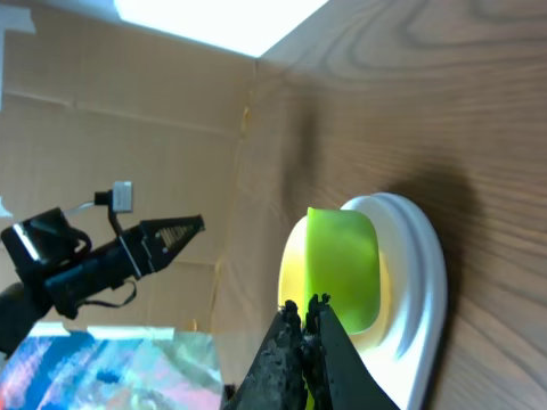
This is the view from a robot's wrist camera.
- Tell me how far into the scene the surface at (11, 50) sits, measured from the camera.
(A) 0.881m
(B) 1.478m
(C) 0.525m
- (A) 0.881m
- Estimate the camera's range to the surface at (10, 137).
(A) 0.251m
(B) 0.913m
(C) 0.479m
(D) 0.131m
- (B) 0.913m
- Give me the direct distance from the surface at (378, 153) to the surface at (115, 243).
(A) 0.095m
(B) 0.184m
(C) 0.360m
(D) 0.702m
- (C) 0.360m
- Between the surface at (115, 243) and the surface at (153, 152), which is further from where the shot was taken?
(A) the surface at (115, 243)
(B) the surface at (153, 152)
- (B) the surface at (153, 152)
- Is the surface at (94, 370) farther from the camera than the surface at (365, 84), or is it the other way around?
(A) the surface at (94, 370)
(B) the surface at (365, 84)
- (A) the surface at (94, 370)
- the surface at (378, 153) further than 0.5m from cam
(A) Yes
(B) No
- (B) No
